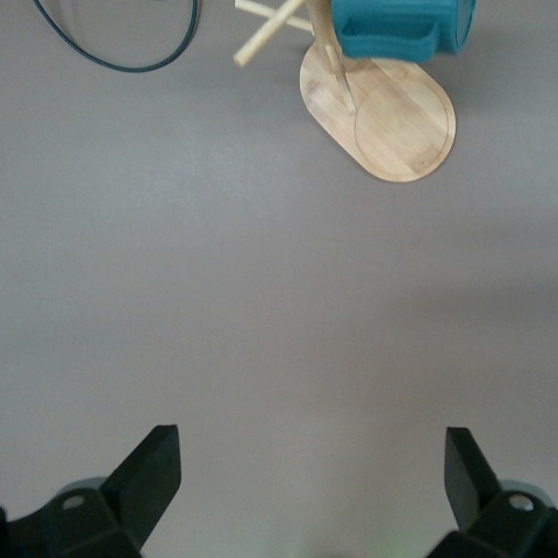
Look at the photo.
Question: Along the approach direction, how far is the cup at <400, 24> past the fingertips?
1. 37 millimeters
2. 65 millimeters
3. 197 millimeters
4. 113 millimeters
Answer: 3.

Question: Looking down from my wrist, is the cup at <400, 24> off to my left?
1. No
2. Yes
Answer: 1.

